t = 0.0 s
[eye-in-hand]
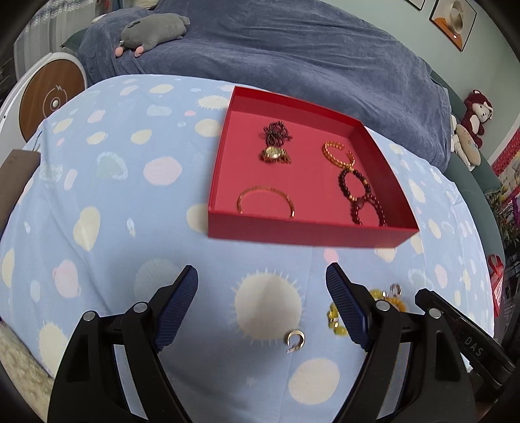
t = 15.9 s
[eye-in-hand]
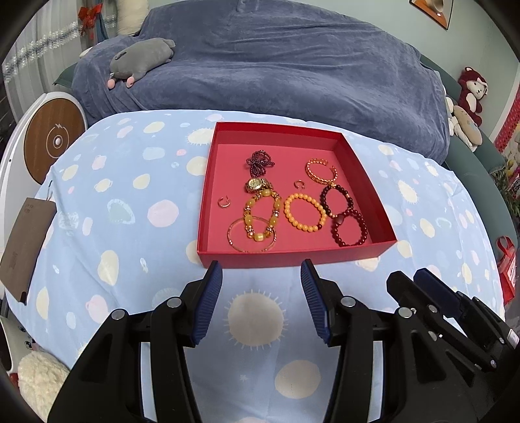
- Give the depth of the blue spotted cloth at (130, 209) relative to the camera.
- approx. 10.1 inches
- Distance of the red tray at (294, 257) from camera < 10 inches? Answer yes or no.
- yes
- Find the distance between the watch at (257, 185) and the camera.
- approx. 11.3 inches
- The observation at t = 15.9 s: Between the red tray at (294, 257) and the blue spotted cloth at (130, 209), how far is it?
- approx. 9.5 inches
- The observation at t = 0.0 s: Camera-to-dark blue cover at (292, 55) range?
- approx. 33.1 inches
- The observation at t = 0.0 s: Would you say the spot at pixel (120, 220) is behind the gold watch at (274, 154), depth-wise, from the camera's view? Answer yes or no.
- no
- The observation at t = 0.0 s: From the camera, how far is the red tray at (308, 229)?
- approx. 6.6 inches
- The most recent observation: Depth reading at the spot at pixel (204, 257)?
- approx. 7.5 inches
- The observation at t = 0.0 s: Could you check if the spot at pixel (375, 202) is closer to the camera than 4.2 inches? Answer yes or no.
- no
